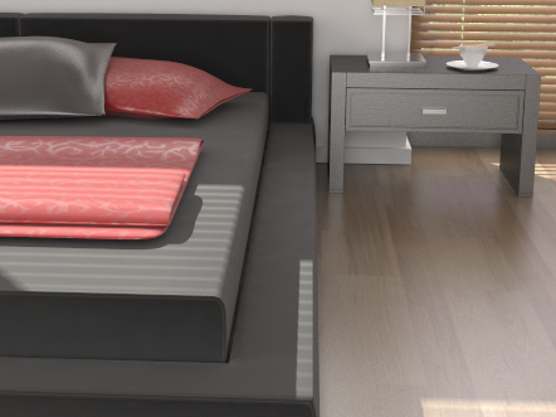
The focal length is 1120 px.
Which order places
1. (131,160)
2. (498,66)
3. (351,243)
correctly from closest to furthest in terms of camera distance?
1. (131,160)
2. (351,243)
3. (498,66)

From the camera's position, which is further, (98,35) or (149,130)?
(98,35)

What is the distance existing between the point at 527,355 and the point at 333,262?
749 millimetres

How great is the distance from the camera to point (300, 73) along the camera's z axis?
4.03 m

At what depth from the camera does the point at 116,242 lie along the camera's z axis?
2.33m

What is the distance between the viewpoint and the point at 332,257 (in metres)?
3.22

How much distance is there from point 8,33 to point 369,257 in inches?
65.8

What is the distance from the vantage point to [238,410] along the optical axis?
6.30 feet

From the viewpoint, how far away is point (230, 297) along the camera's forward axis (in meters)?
2.15

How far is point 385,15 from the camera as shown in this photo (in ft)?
12.9

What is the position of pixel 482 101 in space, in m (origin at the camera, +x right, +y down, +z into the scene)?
(0.69, -0.36, 3.79)

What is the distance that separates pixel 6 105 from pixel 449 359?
1.64 metres

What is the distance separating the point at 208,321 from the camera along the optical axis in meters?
2.04

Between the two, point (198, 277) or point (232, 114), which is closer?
point (198, 277)

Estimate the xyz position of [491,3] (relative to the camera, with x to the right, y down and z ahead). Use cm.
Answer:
(84, -81, 439)

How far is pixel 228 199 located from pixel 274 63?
1465 mm

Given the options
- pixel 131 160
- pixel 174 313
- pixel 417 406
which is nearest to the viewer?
pixel 174 313

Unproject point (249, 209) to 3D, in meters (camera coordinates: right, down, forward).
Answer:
(-0.07, 0.00, 2.79)

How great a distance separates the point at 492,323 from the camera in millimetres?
2761

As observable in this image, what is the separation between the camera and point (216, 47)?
401 centimetres

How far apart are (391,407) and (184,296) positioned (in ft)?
1.79

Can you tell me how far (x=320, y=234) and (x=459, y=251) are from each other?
16.8 inches

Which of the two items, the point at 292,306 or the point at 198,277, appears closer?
the point at 198,277
